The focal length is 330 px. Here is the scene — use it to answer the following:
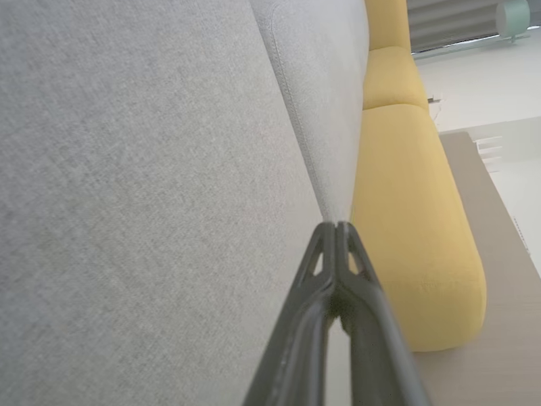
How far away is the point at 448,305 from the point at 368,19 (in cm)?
245.2

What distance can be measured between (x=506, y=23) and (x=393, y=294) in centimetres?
304.3

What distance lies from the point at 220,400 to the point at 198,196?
12.9 cm

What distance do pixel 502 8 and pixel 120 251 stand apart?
139.79 inches

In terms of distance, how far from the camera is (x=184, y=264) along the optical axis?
20.0 centimetres

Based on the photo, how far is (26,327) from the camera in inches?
5.13

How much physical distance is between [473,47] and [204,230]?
364.0cm

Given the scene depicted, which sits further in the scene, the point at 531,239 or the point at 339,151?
the point at 531,239

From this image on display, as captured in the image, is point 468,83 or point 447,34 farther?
point 447,34

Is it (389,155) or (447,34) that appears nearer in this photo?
(389,155)

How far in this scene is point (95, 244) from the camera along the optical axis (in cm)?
15.6

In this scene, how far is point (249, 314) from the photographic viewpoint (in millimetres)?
252

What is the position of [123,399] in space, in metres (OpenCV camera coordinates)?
(-0.065, 0.089, 0.159)

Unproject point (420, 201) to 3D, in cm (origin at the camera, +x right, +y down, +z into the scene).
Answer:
(43.6, -0.3, 90.3)

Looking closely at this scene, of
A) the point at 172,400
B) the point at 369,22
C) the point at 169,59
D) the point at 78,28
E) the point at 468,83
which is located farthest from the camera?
the point at 369,22

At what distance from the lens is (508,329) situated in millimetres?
817

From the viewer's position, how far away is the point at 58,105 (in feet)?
0.486

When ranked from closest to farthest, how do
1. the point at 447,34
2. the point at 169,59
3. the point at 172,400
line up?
the point at 172,400
the point at 169,59
the point at 447,34

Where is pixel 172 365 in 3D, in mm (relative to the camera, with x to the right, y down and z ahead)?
(-51, 86, 185)

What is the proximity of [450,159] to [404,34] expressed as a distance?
1.435 meters

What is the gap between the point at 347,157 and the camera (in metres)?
0.811

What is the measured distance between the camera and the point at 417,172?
102.5 cm

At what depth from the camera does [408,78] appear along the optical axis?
175.4 centimetres
